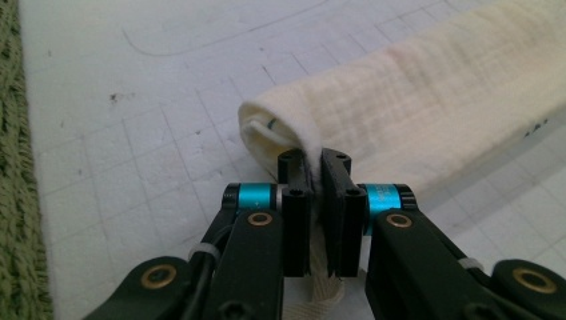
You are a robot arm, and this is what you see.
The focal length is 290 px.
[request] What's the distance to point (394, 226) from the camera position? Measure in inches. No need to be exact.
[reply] In this image, the depth of point (394, 226) is roughly 3 in.
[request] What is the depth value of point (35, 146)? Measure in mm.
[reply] In camera coordinates, point (35, 146) has a depth of 137 mm.
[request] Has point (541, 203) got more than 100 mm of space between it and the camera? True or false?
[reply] true
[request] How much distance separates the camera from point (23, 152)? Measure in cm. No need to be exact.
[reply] Point (23, 152) lies at roughly 13 cm from the camera.
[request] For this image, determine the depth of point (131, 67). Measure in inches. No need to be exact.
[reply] From where the picture was taken, point (131, 67) is about 6 in away.
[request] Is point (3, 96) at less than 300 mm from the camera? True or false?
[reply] true
